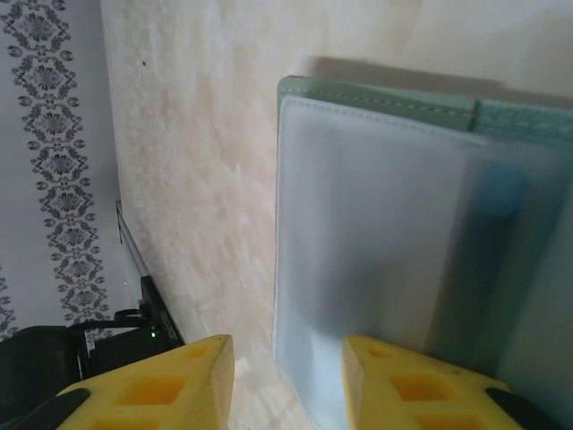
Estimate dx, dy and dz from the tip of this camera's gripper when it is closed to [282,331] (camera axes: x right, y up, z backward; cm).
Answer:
(-0.2, -0.6, -3.5)

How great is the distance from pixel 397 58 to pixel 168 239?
0.26 meters

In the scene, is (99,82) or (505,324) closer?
(505,324)

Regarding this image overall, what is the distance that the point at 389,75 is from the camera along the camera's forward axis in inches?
3.26

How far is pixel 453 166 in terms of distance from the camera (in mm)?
63

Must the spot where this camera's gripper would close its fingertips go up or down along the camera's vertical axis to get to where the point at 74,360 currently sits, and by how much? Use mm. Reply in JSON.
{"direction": "down", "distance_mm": 81}

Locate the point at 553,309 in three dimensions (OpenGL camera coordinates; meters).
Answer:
(0.043, -0.015, -0.057)

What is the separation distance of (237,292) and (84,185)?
0.46m

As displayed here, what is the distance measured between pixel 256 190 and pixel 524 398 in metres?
0.11

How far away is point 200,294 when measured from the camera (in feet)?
0.79

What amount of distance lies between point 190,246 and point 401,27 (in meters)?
0.20

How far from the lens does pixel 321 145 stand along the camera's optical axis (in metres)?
0.09

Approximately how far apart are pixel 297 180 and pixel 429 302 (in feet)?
0.15

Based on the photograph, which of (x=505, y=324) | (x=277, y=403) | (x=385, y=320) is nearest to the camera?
(x=505, y=324)

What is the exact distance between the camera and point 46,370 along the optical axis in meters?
0.27

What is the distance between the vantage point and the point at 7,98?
45.2 cm

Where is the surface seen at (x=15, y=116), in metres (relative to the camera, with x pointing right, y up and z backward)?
(-0.360, 0.136, -0.462)

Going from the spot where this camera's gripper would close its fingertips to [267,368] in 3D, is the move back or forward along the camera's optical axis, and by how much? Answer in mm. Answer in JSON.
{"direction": "forward", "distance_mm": 73}

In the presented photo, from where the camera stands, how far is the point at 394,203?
0.07m

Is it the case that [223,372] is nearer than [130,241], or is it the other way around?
[223,372]

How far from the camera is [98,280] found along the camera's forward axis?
0.61 meters

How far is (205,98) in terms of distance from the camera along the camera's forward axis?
18.1 cm

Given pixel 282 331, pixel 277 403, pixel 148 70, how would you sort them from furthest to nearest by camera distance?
pixel 148 70 > pixel 277 403 > pixel 282 331

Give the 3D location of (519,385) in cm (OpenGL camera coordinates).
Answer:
(4.3, -3.1, -6.4)

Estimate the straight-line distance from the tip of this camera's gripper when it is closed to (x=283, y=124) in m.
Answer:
0.06

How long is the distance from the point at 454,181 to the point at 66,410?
7.7 centimetres
